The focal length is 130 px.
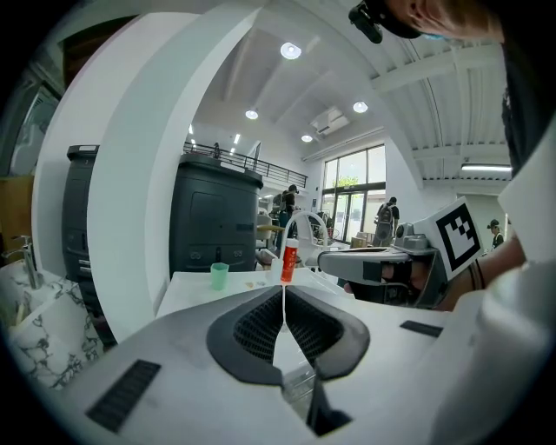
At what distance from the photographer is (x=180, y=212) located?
51.7 cm

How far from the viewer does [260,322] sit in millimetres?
74

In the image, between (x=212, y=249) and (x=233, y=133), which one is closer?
(x=212, y=249)

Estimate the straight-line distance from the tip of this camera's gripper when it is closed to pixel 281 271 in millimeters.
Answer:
512

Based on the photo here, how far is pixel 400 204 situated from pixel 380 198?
3.120 ft

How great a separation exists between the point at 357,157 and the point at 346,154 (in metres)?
0.617

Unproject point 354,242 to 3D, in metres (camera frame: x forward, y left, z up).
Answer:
(4.353, -2.670, -0.694)

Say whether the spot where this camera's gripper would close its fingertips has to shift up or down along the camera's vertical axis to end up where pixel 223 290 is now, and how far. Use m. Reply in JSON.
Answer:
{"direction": "down", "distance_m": 0.208}

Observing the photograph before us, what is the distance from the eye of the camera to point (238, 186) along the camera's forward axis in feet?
2.259

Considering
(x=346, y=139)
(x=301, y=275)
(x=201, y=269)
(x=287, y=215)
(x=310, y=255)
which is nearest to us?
(x=201, y=269)

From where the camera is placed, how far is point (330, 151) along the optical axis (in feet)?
18.889

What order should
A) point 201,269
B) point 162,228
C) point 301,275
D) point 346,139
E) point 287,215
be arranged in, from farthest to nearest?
1. point 346,139
2. point 287,215
3. point 301,275
4. point 201,269
5. point 162,228

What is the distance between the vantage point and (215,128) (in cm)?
425.0

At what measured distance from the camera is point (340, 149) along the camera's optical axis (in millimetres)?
5299

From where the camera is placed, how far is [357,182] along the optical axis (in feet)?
16.297

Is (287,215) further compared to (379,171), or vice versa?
(379,171)

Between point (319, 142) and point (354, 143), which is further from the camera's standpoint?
point (319, 142)

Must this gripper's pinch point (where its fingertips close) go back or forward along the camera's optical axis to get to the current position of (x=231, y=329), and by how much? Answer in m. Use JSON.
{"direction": "back", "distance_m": 0.058}

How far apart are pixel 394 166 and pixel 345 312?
5.489 metres

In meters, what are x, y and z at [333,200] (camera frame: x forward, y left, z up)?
(5.990, -2.546, 1.080)

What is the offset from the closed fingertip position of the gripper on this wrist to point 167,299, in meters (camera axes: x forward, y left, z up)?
(0.191, 0.360, -0.187)

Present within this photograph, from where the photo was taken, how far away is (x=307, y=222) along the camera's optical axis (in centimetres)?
121.4

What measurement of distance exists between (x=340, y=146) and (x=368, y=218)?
11.353 feet

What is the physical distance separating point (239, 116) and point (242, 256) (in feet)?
19.287

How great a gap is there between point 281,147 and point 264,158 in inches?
42.14

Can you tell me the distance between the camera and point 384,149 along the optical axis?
3.882m

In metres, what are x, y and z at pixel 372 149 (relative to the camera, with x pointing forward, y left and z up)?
(4.319, -3.772, 2.988)
